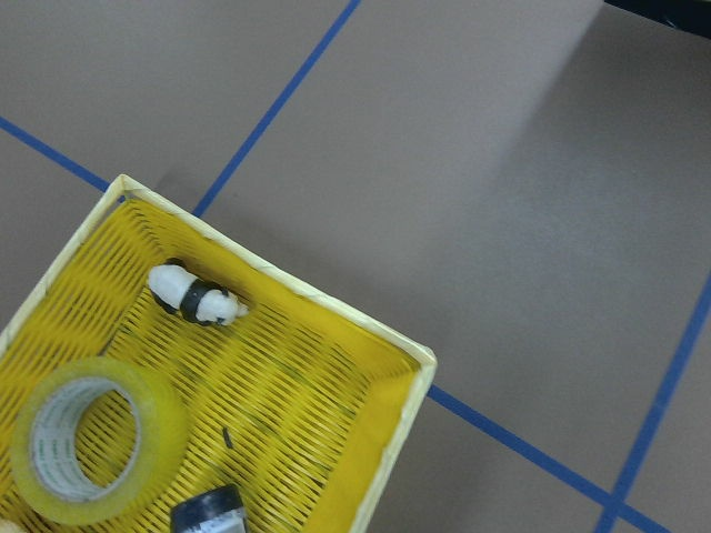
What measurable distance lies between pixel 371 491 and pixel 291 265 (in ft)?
0.657

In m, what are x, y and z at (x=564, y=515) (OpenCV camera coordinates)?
(0.148, 0.178, 0.363)

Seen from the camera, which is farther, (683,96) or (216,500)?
(683,96)

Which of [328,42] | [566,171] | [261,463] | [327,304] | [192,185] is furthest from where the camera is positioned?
[328,42]

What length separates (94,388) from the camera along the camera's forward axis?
15.22 inches

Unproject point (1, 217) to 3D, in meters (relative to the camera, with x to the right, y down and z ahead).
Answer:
(-0.341, -0.046, 0.492)

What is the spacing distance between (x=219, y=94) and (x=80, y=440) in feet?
1.097

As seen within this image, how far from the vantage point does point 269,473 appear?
0.385 metres

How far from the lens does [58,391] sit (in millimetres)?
370

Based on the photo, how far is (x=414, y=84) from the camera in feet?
1.589

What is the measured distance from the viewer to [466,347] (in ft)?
1.332

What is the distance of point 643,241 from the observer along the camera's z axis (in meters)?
0.416

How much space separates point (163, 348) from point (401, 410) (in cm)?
21.4

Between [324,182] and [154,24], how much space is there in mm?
270

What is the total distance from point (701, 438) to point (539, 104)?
29.8cm

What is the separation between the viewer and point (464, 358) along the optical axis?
40.3 centimetres

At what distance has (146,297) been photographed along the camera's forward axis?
17.32 inches

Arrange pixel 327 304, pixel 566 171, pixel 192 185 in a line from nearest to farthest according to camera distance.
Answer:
1. pixel 327 304
2. pixel 566 171
3. pixel 192 185

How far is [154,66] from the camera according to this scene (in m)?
0.525

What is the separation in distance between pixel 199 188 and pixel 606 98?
37.8cm

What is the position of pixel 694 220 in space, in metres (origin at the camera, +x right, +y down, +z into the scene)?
(0.276, -0.036, 0.416)

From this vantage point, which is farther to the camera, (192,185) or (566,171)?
(192,185)
